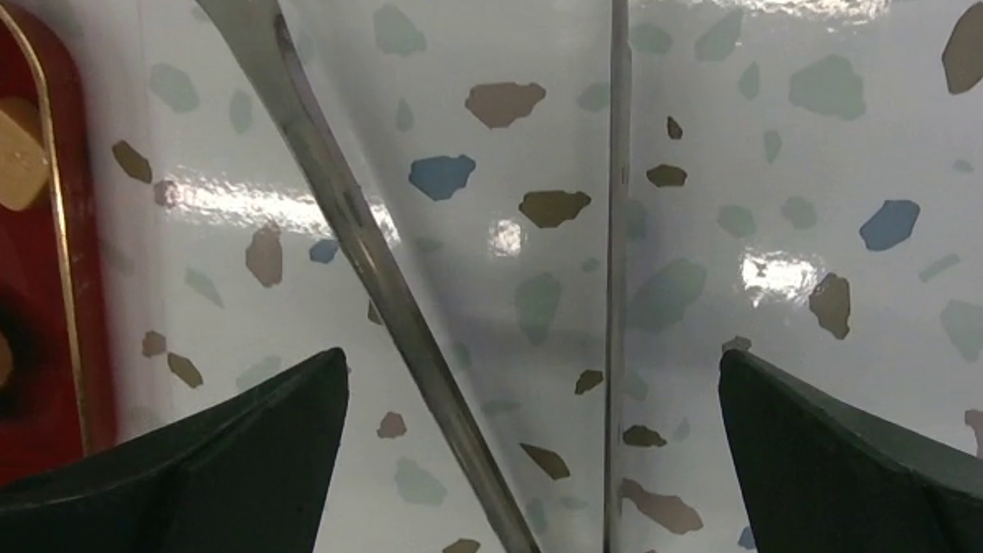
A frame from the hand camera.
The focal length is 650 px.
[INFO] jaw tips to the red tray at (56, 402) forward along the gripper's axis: 2.6 cm
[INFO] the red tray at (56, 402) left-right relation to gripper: left
